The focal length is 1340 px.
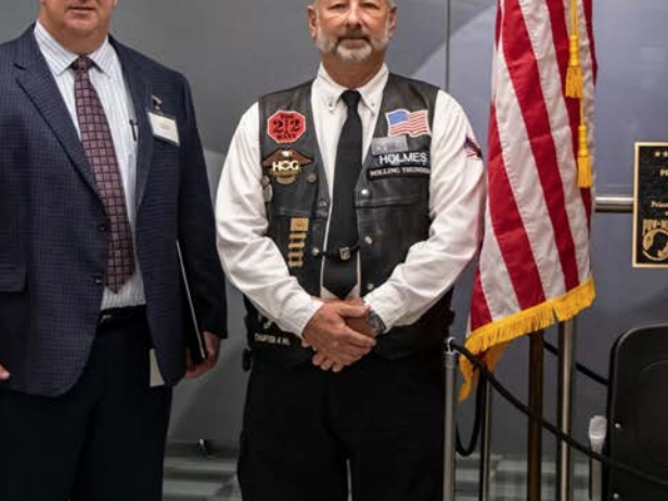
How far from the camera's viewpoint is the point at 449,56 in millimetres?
4110

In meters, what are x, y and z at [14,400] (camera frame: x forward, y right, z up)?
(3.16, -0.75, -0.35)

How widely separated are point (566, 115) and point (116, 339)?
1.19 meters

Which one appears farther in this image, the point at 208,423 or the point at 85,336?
the point at 208,423

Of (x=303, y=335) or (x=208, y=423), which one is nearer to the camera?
(x=303, y=335)

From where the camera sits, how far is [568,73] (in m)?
3.15

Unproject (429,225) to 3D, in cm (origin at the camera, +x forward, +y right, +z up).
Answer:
(320, 23, 6)

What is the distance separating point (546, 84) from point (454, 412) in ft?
2.65

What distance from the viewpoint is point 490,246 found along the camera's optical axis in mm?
3155

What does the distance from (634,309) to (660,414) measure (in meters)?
0.93

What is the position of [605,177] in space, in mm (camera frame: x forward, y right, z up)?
(4100, 822, 222)

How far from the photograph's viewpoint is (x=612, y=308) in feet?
13.6

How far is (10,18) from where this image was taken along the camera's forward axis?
14.0 feet

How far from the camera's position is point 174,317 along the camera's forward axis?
3258 mm

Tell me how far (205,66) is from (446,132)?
126 centimetres

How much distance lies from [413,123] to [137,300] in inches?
31.1

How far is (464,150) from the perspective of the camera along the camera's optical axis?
320 cm

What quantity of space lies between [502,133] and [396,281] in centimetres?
44

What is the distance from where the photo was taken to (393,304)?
3.04 m

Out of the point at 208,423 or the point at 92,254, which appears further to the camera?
the point at 208,423

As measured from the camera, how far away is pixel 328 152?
321cm
